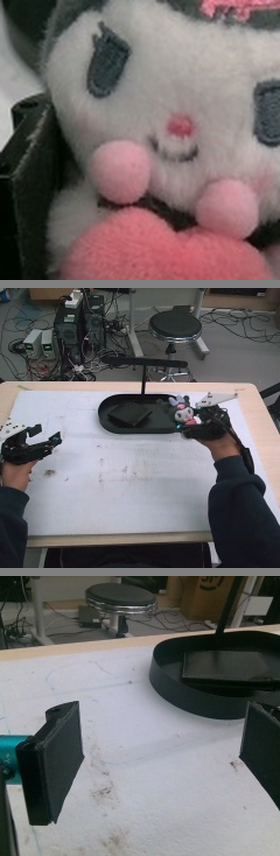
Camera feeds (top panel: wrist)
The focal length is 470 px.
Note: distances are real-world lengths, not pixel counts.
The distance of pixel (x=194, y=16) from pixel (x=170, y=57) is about 9 mm.
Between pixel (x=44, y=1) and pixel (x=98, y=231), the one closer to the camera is pixel (x=98, y=231).
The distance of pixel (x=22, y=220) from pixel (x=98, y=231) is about 13 mm.
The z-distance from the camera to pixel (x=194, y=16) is 88 mm.
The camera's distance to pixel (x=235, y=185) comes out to 87 mm.
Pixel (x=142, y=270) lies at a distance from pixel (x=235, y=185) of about 24 mm.
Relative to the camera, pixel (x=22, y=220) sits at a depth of 81 mm.
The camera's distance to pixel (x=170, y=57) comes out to 86 mm.
